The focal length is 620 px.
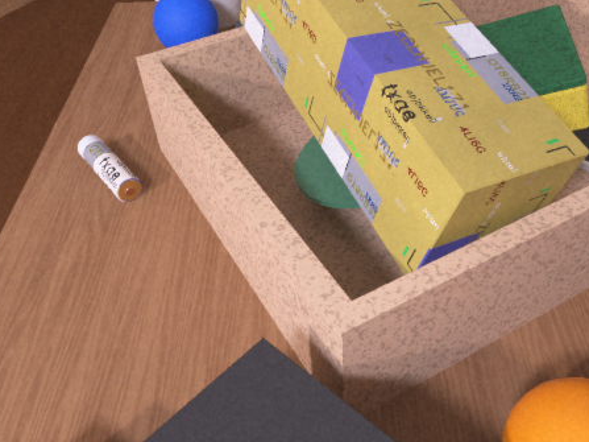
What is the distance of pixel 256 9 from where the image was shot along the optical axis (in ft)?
1.22

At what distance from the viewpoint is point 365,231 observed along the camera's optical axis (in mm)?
384

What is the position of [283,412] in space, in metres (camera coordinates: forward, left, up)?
(0.235, 0.004, -0.073)

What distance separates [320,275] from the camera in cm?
26.5

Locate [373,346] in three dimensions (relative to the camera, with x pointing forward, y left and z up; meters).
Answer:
(0.261, -0.034, -0.053)

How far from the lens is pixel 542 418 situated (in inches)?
9.24

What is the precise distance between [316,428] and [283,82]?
8.24 inches

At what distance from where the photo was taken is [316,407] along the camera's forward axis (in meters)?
0.23

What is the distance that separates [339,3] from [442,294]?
15.1 cm

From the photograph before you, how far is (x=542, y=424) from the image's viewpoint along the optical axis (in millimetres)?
233

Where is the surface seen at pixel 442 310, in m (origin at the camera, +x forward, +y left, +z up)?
(0.273, -0.066, -0.040)

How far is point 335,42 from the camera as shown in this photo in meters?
0.30

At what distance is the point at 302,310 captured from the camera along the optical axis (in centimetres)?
28.2

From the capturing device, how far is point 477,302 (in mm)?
285
